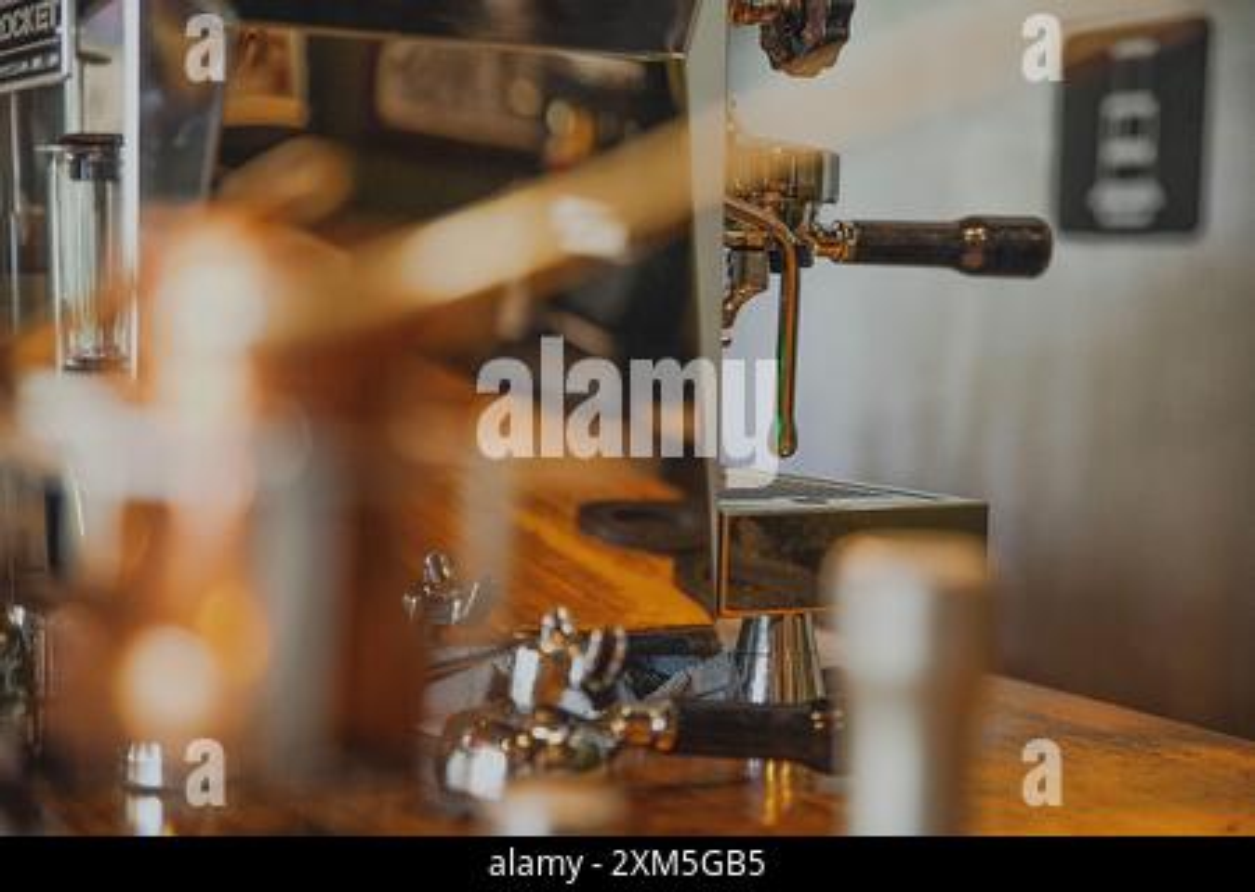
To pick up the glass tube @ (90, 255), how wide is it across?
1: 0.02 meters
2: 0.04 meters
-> 2: 0.04 meters
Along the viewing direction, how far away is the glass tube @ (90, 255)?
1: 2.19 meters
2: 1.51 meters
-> 2: 1.51 meters
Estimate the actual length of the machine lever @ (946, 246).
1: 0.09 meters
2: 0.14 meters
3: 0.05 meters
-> 2: 0.14 meters
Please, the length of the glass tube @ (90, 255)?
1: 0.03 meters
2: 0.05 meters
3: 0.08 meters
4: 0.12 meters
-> 4: 0.12 meters
